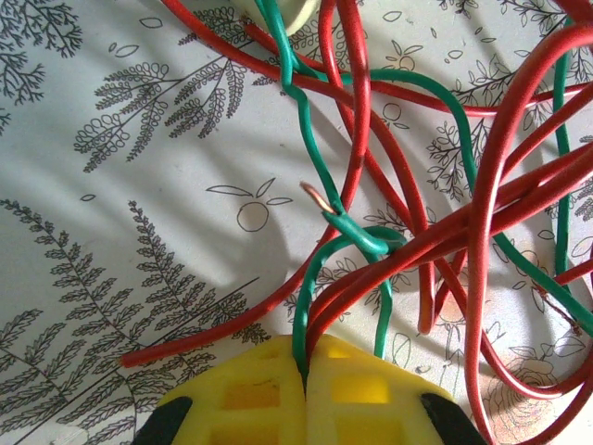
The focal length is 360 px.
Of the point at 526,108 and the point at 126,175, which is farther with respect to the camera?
the point at 526,108

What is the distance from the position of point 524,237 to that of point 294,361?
85 millimetres

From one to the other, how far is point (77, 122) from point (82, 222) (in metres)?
0.025

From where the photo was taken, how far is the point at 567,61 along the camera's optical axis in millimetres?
123

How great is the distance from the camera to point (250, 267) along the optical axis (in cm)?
9.5

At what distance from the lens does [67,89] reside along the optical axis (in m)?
0.089

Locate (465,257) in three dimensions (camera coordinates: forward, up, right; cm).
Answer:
(10.4, -1.0, 4.8)

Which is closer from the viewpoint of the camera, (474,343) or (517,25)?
(474,343)

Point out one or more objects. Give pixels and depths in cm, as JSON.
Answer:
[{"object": "table", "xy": [112, 279], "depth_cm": 8.8}]

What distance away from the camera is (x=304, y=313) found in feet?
0.267

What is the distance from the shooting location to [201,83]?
0.316ft

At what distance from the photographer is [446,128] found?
0.365 ft

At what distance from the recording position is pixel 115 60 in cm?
9.2

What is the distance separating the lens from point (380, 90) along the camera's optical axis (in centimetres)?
10.7

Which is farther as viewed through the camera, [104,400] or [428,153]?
[428,153]

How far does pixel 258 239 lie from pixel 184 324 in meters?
0.028

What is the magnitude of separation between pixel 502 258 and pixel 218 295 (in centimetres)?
8.7

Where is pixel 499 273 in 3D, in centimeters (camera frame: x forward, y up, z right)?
(11.1, -1.5, 6.2)
